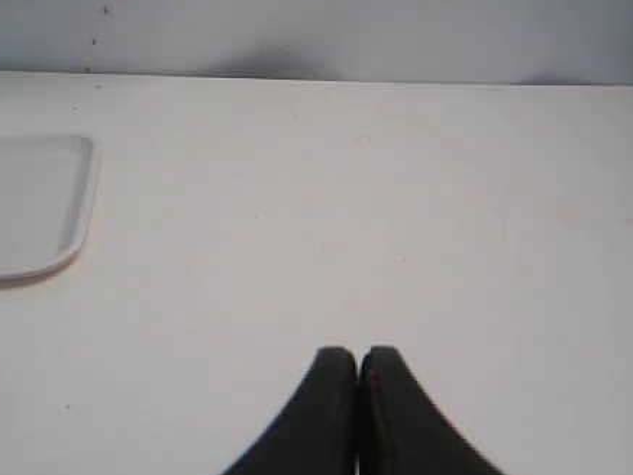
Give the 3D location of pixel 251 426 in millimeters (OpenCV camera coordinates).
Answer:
(-31, 90, 343)

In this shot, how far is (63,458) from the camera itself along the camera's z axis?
1.083 ft

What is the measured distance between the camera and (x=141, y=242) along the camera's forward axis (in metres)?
0.475

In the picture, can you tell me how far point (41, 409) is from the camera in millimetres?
356

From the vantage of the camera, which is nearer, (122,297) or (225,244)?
(122,297)

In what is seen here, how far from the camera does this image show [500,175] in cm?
55.1

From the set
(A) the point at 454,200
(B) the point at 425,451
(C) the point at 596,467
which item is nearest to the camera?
(B) the point at 425,451

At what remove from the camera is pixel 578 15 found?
66.1 centimetres

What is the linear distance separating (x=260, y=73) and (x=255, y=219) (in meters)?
0.268

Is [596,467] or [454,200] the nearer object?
[596,467]

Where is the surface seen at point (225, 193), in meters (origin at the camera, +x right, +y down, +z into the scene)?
(-0.067, -0.033, 0.529)

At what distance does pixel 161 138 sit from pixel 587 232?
34.9 centimetres

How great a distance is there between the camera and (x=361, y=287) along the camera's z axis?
0.433 meters

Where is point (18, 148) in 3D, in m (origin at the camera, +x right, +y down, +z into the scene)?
(-0.238, -0.071, 0.584)

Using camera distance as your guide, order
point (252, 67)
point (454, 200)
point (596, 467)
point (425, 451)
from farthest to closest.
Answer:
point (252, 67)
point (454, 200)
point (596, 467)
point (425, 451)

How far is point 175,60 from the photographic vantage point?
2.353 ft

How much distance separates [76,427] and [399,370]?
0.917ft

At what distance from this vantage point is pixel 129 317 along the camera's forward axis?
1.352ft

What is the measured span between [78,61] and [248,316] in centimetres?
43.1

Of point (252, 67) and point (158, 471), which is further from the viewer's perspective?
point (252, 67)

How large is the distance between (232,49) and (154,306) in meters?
0.364

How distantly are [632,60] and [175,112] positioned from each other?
0.437 metres

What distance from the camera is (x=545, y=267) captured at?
17.65 inches
